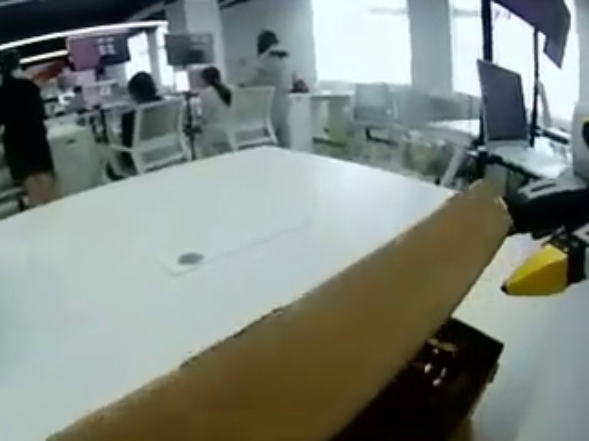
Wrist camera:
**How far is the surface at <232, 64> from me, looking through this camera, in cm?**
about 666.0 centimeters

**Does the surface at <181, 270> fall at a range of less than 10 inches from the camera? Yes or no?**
no

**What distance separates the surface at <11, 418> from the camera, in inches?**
about 10.4 inches

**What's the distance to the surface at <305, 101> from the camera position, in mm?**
about 4498 millimeters

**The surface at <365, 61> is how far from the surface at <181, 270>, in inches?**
about 211.9 inches

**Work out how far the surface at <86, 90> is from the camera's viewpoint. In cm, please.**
about 302.8 centimeters

